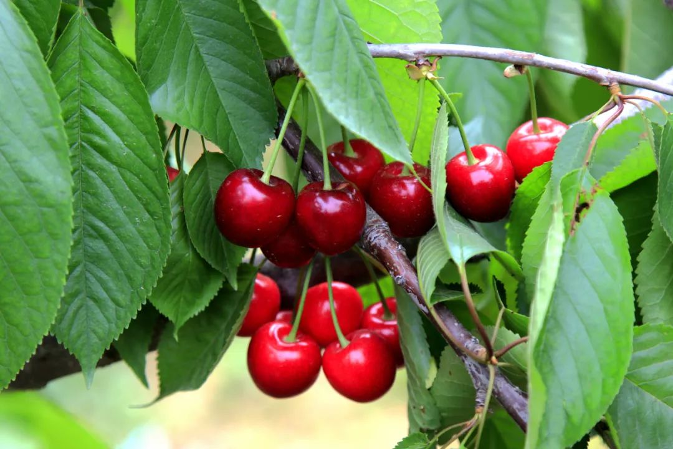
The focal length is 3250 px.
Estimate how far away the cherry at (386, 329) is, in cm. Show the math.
Endpoints: (389, 296), (398, 366)
Physical span ≈ 2.3 cm
Span in pixels = √((398 − 389)² + (366 − 296)²) = 71 px
Depth = focal length × physical span / span in pixels = 3250 × 2.3 / 71 = 105.3 cm
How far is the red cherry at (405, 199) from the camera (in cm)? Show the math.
Endpoints: (400, 162), (400, 238)
Physical span ≈ 2.4 cm
Span in pixels = 238 − 162 = 76 px
Depth = focal length × physical span / span in pixels = 3250 × 2.4 / 76 = 102.6 cm
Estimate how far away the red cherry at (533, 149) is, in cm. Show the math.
Endpoints: (512, 164), (567, 125)
Physical span ≈ 2.2 cm
Span in pixels = √((567 − 512)² + (164 − 125)²) = 67 px
Depth = focal length × physical span / span in pixels = 3250 × 2.2 / 67 = 106.7 cm
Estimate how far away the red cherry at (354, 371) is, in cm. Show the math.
Endpoints: (322, 366), (397, 366)
Physical span ≈ 2.4 cm
Span in pixels = 397 − 322 = 75 px
Depth = focal length × physical span / span in pixels = 3250 × 2.4 / 75 = 104.0 cm
